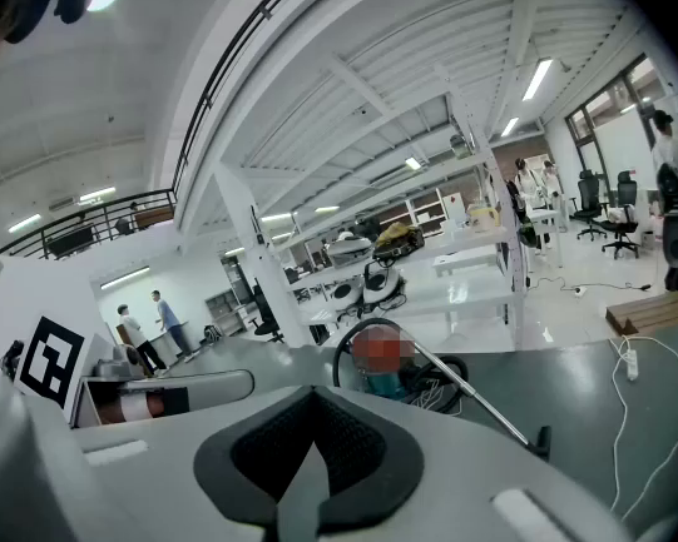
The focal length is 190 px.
How far into the scene is the spot at pixel (143, 228), counting from the camera?
Answer:
The camera's distance to the spot at pixel (143, 228) comes out to 2.58 m.
From where this photo was taken, how far away is the spot at pixel (193, 165)?
Answer:
The spot at pixel (193, 165) appears at a camera distance of 1.87 m.
Which is at less depth: the spot at pixel (238, 253) or the spot at pixel (194, 153)?
Answer:
The spot at pixel (238, 253) and the spot at pixel (194, 153) differ in depth, and the closer of them is the spot at pixel (194, 153).
Compared to the spot at pixel (365, 332), how much farther from the lens is the spot at pixel (260, 263)?
Answer:
Depth-wise, the spot at pixel (260, 263) exceeds the spot at pixel (365, 332) by 0.88 m.
If you stretched a string from the spot at pixel (380, 379) straight to the spot at pixel (143, 228), how long would it be?
Answer:
The spot at pixel (380, 379) and the spot at pixel (143, 228) sit about 4.62 m from each other.
